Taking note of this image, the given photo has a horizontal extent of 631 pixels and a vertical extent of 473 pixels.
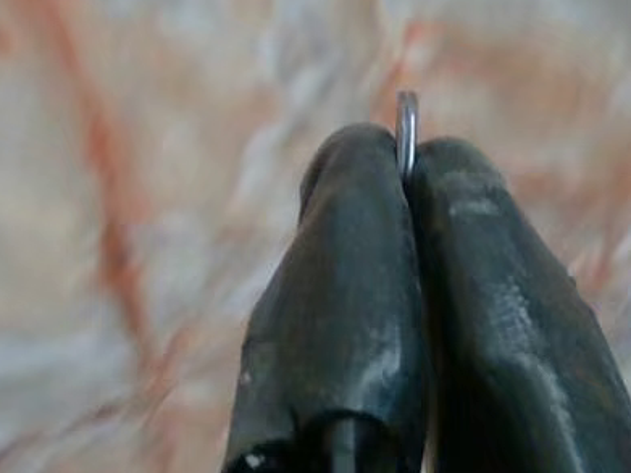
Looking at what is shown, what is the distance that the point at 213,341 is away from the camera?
389 millimetres

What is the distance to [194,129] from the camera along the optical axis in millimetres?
306

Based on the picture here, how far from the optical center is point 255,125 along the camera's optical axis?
311 millimetres

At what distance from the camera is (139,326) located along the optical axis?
0.368m

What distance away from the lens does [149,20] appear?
0.271 meters

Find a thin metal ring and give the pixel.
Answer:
(405,131)

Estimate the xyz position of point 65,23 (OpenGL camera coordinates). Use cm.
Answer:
(-10.0, 8.6, -26.5)

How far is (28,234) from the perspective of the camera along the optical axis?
1.042 feet

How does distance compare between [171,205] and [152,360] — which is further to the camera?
[152,360]

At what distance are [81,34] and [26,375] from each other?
0.639ft

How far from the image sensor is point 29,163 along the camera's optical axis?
0.297 m

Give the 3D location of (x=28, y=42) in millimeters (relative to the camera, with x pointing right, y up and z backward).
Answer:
(-115, 78, -266)

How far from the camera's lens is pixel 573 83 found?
345mm

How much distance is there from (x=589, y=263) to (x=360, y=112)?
224mm

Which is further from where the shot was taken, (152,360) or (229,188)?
(152,360)

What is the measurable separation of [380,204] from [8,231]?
28.6 centimetres

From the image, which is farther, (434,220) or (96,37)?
(96,37)

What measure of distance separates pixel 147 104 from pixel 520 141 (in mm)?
202
